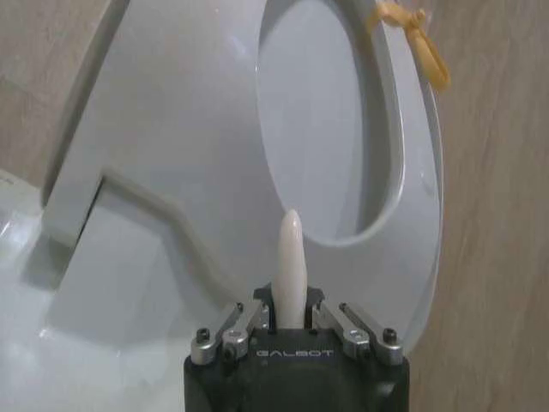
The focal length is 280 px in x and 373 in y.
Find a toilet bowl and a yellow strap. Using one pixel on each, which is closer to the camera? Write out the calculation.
Toilet bowl: at (233, 113), depth ≈ 22.4 cm
Yellow strap: at (439, 72), depth ≈ 42.4 cm
Compare the depths: 22.4 < 42.4
Closer: toilet bowl
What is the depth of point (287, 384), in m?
0.106
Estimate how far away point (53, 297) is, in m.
0.203
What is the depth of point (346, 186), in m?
0.379
